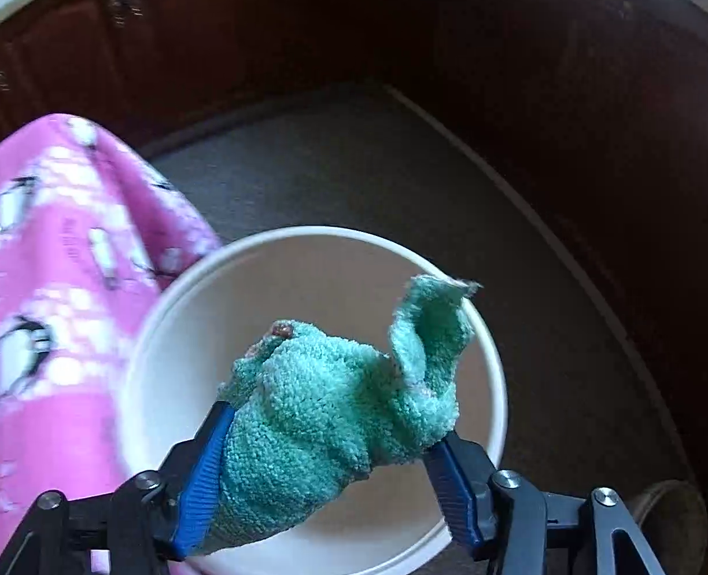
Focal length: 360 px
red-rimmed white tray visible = 0
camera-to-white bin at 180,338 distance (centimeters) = 27.0
